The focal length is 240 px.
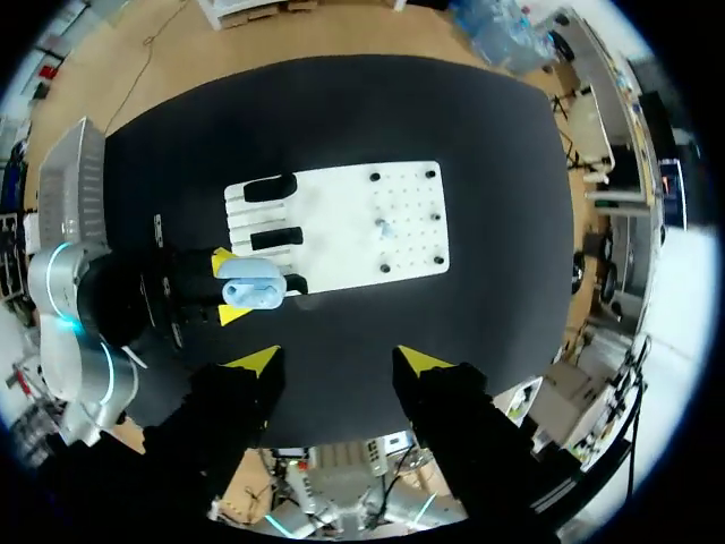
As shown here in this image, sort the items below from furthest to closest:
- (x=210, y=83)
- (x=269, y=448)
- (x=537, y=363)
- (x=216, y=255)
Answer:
1. (x=537, y=363)
2. (x=269, y=448)
3. (x=210, y=83)
4. (x=216, y=255)

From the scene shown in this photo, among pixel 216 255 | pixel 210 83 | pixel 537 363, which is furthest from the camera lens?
pixel 537 363

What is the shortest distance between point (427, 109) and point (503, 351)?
1.515 feet

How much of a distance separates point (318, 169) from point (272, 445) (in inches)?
19.81

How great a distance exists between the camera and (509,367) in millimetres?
396

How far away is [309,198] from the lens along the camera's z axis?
0.29 m

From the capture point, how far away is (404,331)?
0.35 m

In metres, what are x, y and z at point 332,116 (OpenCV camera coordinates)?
(-0.021, -0.201, 0.281)

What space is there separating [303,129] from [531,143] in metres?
0.42

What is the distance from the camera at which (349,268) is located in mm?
313

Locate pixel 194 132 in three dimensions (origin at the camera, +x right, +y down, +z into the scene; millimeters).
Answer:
(-225, -194, 259)

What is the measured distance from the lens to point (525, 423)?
3.878ft

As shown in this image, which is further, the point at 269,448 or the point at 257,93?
the point at 269,448

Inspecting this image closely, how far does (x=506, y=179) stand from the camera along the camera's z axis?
0.33m

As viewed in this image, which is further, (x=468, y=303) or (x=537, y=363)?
(x=537, y=363)

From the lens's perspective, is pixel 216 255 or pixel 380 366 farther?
pixel 380 366

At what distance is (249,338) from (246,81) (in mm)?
387

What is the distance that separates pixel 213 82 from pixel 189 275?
0.31 metres

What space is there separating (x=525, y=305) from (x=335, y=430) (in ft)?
1.43

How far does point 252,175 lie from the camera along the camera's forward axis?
0.28m

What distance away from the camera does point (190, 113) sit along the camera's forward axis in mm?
251

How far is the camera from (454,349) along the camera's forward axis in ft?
1.20

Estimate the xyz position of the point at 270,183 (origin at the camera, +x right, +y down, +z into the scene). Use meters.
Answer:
(-0.091, -0.095, 0.260)
